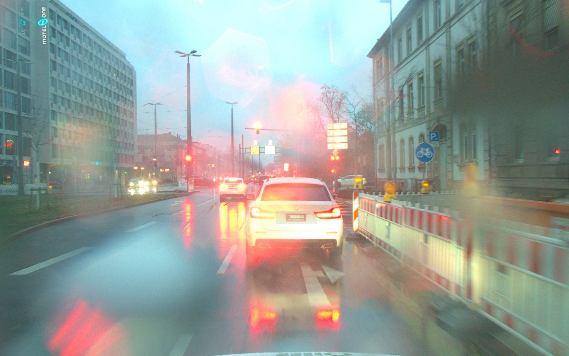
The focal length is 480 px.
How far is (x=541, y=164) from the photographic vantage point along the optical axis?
17254 millimetres

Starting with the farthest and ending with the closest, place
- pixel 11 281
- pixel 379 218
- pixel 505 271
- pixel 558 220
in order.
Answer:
pixel 379 218
pixel 11 281
pixel 558 220
pixel 505 271

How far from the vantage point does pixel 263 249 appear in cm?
791

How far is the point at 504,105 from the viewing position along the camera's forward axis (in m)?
19.8

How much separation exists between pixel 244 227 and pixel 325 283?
1.60m

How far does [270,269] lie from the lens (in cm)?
786

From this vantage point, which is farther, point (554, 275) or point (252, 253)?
point (252, 253)

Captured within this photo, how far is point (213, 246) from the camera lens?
7726mm

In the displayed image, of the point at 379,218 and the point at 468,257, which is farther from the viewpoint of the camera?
the point at 379,218

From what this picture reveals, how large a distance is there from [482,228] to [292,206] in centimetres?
362

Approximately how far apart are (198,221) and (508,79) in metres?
16.4

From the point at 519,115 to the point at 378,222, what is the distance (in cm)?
1217

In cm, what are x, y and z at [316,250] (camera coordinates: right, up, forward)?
(45, -120, 796)

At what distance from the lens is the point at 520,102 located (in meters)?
18.6

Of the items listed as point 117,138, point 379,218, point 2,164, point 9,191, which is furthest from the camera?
point 2,164

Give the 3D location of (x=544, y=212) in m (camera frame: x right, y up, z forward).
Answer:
(2.81, -0.40, 5.27)

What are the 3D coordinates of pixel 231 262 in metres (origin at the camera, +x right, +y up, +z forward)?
(-0.94, -1.36, 7.84)

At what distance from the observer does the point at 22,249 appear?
999 cm

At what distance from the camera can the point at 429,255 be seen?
21.9 ft

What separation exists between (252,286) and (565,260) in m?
5.05

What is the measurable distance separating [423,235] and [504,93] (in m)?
15.4

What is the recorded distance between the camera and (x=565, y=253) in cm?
366

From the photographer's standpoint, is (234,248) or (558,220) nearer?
(558,220)
